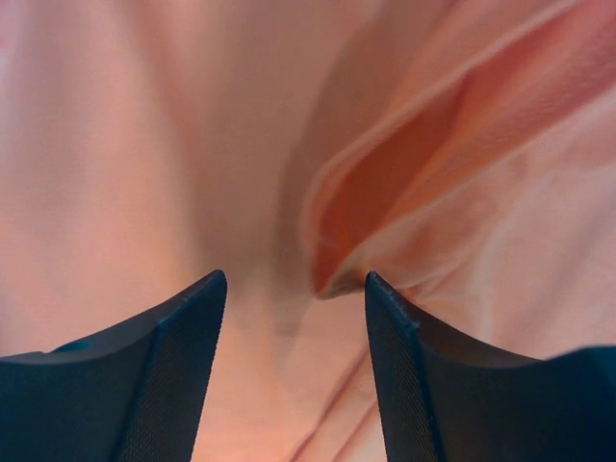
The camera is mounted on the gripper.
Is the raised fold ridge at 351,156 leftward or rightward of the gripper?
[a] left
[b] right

b

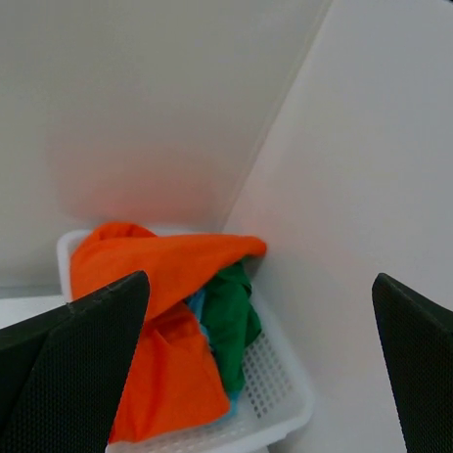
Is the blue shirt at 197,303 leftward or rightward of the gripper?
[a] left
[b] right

a

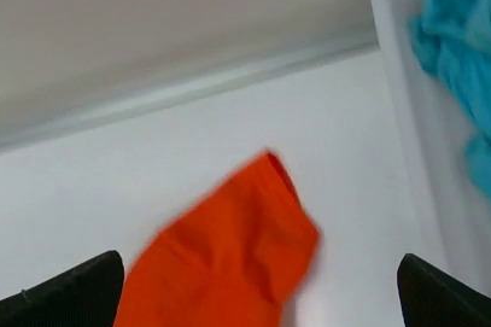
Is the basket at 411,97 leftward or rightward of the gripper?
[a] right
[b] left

a

